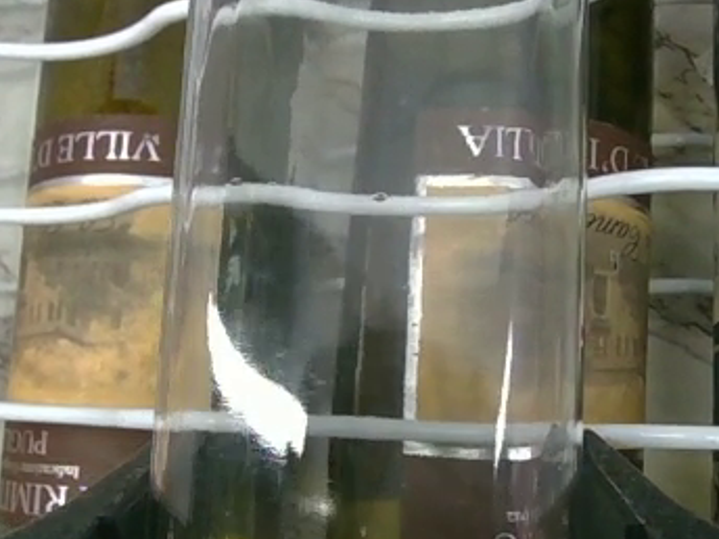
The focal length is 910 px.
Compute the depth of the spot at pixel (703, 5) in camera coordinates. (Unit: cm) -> About 27.1cm.
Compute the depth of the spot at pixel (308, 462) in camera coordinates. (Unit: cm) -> About 11.5cm.
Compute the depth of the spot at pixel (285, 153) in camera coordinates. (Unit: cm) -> About 12.7cm.
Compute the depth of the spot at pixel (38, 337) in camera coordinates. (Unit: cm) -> About 22.4cm.
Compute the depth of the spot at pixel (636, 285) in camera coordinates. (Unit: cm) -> About 19.6cm.
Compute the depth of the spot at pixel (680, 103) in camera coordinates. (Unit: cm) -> About 26.6cm.
